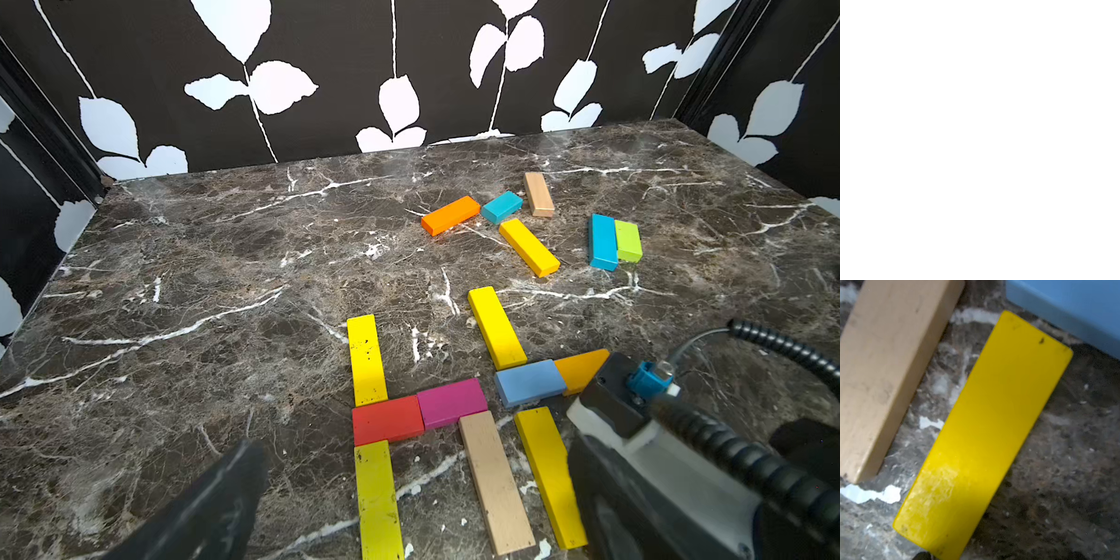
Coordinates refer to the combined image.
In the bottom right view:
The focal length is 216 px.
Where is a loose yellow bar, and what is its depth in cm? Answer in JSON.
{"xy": [985, 437], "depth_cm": 8.1}
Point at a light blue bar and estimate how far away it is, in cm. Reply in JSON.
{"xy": [1101, 297], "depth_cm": 7.6}
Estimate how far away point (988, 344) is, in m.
0.08
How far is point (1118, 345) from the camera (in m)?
0.08
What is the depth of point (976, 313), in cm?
9.2
